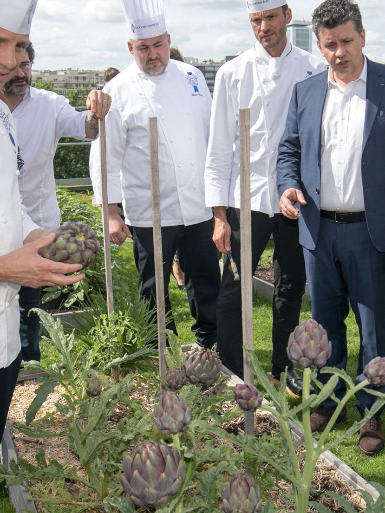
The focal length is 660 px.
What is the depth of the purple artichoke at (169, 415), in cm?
163.7
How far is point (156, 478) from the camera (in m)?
1.35
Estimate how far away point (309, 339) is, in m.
1.60
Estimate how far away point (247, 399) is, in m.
1.78
